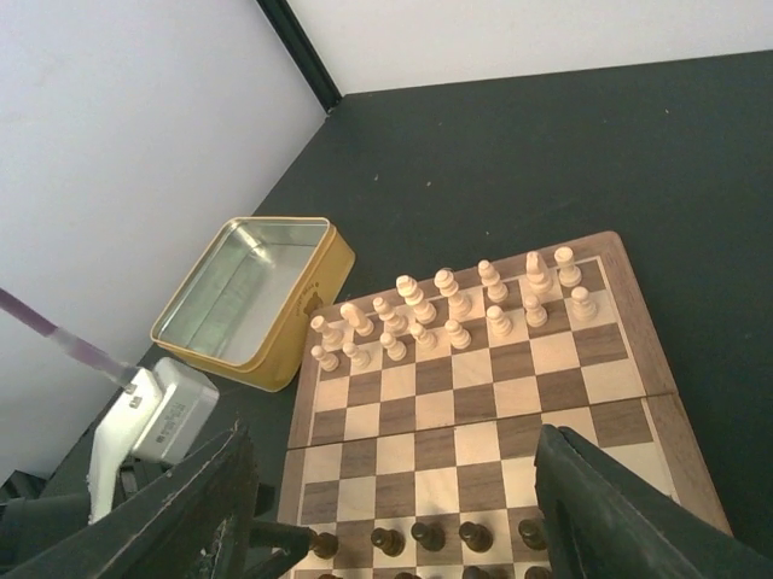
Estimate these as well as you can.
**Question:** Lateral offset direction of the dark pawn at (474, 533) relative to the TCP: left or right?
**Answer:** Right

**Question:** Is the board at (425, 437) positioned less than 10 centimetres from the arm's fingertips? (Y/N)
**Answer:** N

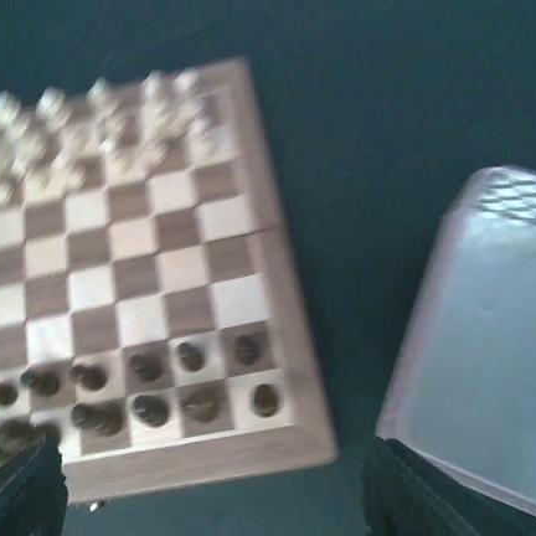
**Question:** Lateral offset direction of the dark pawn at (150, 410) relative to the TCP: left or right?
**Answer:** Left

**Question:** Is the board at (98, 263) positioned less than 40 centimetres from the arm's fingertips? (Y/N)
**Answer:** Y

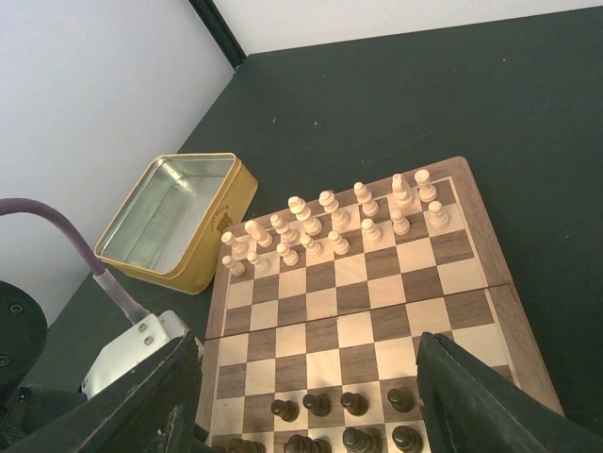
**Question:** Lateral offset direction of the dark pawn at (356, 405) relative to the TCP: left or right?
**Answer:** Right

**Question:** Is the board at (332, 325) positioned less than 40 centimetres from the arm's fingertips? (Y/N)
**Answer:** Y

